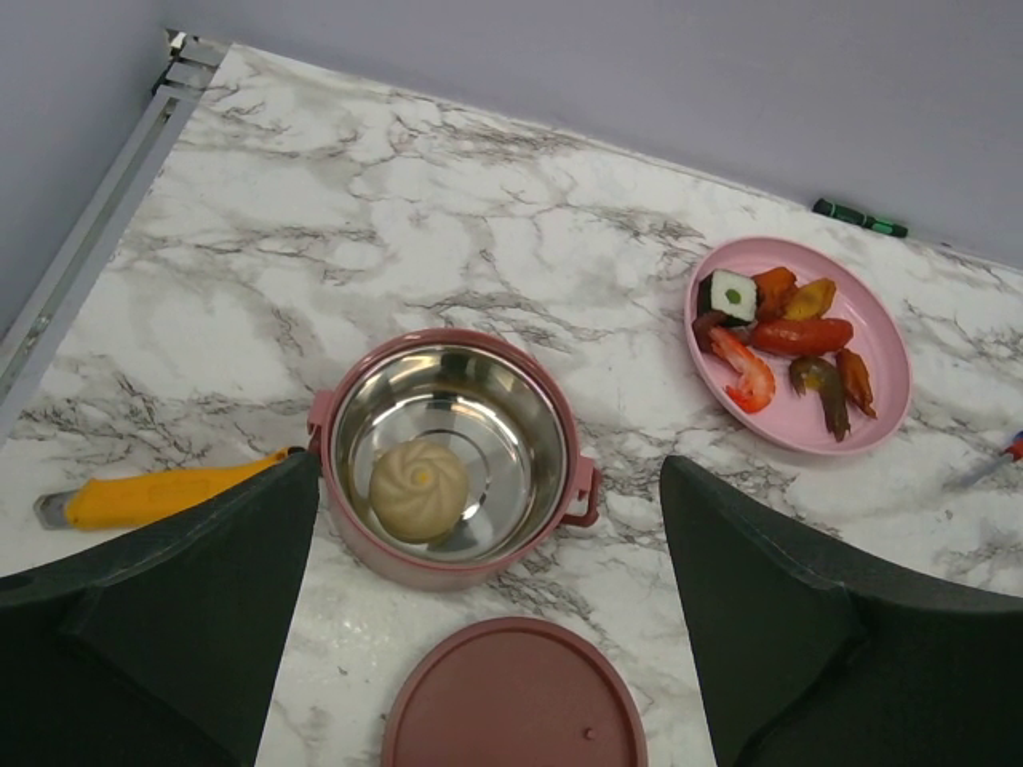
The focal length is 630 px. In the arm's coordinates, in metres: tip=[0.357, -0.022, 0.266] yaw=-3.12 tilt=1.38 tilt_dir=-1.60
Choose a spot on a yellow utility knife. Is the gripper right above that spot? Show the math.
Yellow utility knife: at (133, 502)
Going straight down, the gripper lands at: (407, 625)
Gap right in the image ≈ -0.157 m
Gap up in the image ≈ 0.057 m
Image right, in the arm's axes = (cos(yaw), sin(yaw)) = (cos(-3.12), sin(-3.12)) = (-1.000, -0.022)
Image up, in the arm's axes = (-sin(yaw), cos(yaw)) = (0.022, -1.000)
Move = gap right * image right + gap up * image up = -0.157 * (-1.000, -0.022) + 0.057 * (0.022, -1.000) = (0.158, -0.054) m
New position = tip + move = (0.357, -0.022) + (0.158, -0.054) = (0.515, -0.076) m
Distance to move = sqrt(0.158^2 + (-0.054)^2) = 0.167 m
Lined up (within 0.02 m)? 0.167 >= 0.02, so no
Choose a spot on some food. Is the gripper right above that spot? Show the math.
Food: at (421, 480)
Going straight down, the gripper lands at: (407, 625)
Gap right in the image ≈ -0.001 m
Gap up in the image ≈ 0.073 m
Image right, in the arm's axes = (cos(yaw), sin(yaw)) = (cos(-3.12), sin(-3.12)) = (-1.000, -0.022)
Image up, in the arm's axes = (-sin(yaw), cos(yaw)) = (0.022, -1.000)
Move = gap right * image right + gap up * image up = -0.001 * (-1.000, -0.022) + 0.073 * (0.022, -1.000) = (0.003, -0.073) m
New position = tip + move = (0.357, -0.022) + (0.003, -0.073) = (0.360, -0.095) m
Distance to move = sqrt(0.003^2 + (-0.073)^2) = 0.073 m
Lined up (within 0.02 m)? 0.073 >= 0.02, so no
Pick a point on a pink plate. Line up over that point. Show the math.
Pink plate: at (790, 422)
Going straight down, the gripper lands at: (407, 625)
Gap right in the image ≈ 0.281 m
Gap up in the image ≈ 0.155 m
Image right, in the arm's axes = (cos(yaw), sin(yaw)) = (cos(-3.12), sin(-3.12)) = (-1.000, -0.022)
Image up, in the arm's axes = (-sin(yaw), cos(yaw)) = (0.022, -1.000)
Move = gap right * image right + gap up * image up = 0.281 * (-1.000, -0.022) + 0.155 * (0.022, -1.000) = (-0.278, -0.161) m
New position = tip + move = (0.357, -0.022) + (-0.278, -0.161) = (0.079, -0.183) m
Distance to move = sqrt((-0.278)^2 + (-0.161)^2) = 0.321 m
Lined up before the move (within 0.02 m)? 0.321 >= 0.02, so no
